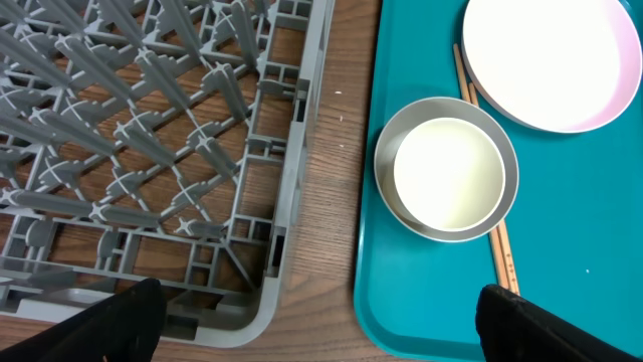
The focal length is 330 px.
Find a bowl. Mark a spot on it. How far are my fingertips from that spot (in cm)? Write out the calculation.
Where the fingertips would meet: pixel (319, 297), depth ≈ 9.5 cm
Bowl: pixel (438, 119), depth ≈ 22.2 cm
Ahead = object depth - fingertip depth = 22.2 - 9.5 = 12.7 cm
Right of the fingertips ≈ 8.0 cm
Down from the fingertips ≈ -7.6 cm
Straight-line distance = √(ahead² + right² + down²) = √(12.7² + 8.0² + (-7.6)²) = 16.8 cm
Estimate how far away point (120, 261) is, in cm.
26.4
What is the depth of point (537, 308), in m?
0.08
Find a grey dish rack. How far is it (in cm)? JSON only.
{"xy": [54, 29], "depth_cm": 28.8}
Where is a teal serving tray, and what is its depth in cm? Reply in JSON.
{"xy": [575, 219], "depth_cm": 31.3}
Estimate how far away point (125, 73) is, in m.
0.30
